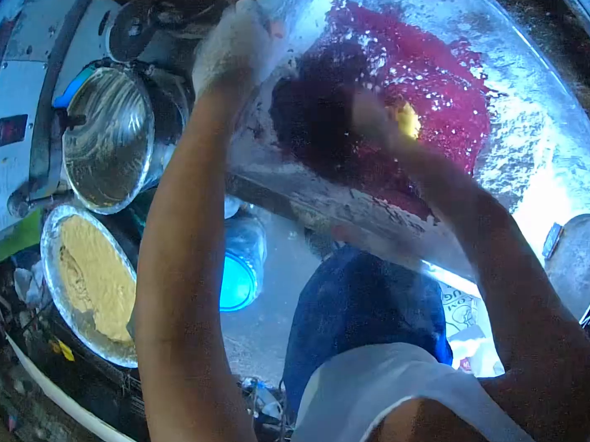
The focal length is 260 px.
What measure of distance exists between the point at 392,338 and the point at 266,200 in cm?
35.0

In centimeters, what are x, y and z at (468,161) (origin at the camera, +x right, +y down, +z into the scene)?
(41.5, -15.0, 50.4)

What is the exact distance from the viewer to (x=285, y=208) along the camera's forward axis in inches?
12.60

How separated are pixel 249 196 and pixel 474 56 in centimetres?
54.3

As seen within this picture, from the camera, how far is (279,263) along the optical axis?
49.41 inches

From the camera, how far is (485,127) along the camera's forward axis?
0.467 meters

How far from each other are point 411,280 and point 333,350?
9.87 inches

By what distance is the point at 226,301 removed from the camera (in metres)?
0.963

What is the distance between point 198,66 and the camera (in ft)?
0.782

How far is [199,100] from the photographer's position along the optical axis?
235mm

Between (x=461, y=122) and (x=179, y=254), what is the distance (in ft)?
2.027

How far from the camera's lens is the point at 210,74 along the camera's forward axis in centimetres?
23.1

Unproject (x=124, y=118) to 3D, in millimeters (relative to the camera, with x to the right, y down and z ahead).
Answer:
(-557, -328, 643)

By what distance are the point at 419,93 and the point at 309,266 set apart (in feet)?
3.146

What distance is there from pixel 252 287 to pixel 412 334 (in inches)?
26.13

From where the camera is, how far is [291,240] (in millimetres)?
1207

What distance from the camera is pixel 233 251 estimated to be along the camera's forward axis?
3.130 feet

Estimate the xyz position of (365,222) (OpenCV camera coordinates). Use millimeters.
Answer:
(99, 2, 353)
